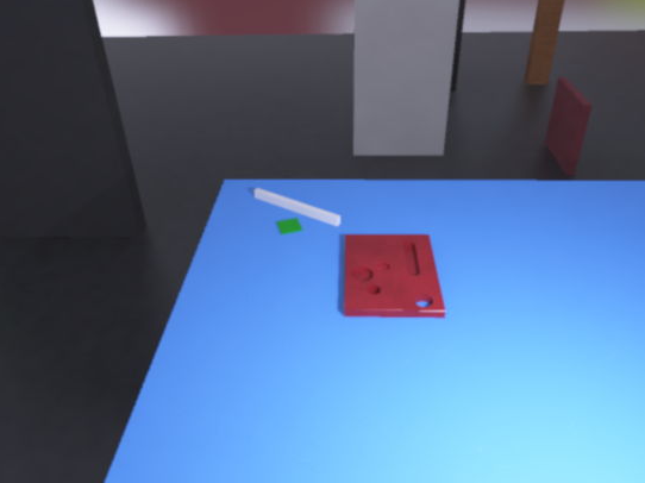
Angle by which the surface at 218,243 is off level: 0°
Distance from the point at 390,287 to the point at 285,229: 0.29m
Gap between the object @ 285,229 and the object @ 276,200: 0.02m
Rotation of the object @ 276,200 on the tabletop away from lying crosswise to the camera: 33°
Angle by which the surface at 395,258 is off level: 0°
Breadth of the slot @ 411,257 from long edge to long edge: 0.02m
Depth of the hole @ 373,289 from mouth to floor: 0.01m
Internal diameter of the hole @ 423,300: 0.03m
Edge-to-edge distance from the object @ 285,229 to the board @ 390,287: 0.10m
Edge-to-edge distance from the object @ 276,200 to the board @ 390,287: 0.05m
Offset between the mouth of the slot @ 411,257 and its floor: 0.01m
